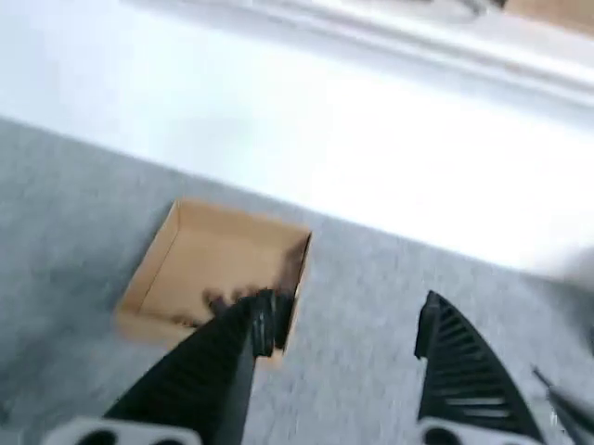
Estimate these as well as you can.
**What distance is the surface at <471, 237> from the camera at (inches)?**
The depth is 20.3 in.

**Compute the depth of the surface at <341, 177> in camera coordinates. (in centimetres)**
Approximately 49.5 cm.

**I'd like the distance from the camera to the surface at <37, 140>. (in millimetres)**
Around 542 mm.

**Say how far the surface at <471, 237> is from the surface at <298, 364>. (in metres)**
It comes to 0.265 m.

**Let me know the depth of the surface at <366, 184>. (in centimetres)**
About 49.3 cm from the camera.

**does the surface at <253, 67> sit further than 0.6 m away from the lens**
no

